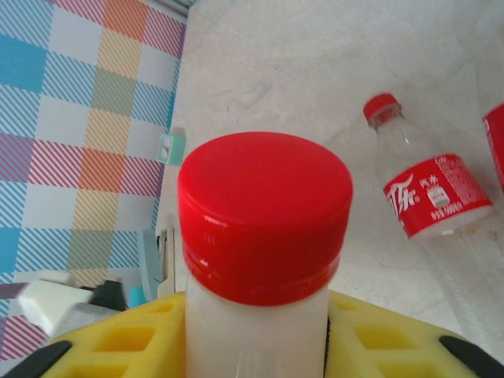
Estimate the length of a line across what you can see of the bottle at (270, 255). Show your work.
True size: about 3.2 cm
Endpoints: (183, 255), (339, 255)
Size in pixels = 339 - 183 = 156 px
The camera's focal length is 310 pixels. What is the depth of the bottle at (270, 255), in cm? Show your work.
Depth = focal length * true size / size in pixels = 310 * 3.2 / 156 = 6.4 cm
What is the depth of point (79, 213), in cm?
65.1
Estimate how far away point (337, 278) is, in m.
0.336
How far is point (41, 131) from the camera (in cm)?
59.6
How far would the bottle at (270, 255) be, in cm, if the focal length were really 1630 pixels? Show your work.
Depth = focal length * true size / size in pixels = 1630 * 3.2 / 156 = 33.4 cm
